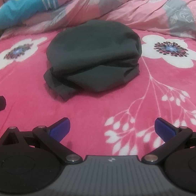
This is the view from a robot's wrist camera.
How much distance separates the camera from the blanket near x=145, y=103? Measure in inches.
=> 8.9in from the camera.
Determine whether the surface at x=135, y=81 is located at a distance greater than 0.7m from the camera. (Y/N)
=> N
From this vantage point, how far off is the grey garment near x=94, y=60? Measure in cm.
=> Looks like 24.3cm.
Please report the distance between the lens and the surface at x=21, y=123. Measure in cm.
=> About 20.8cm from the camera.
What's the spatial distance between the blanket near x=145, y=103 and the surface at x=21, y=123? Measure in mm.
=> Just about 226mm.
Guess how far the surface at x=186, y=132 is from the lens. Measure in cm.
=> The camera is 7.6cm from the surface at x=186, y=132.
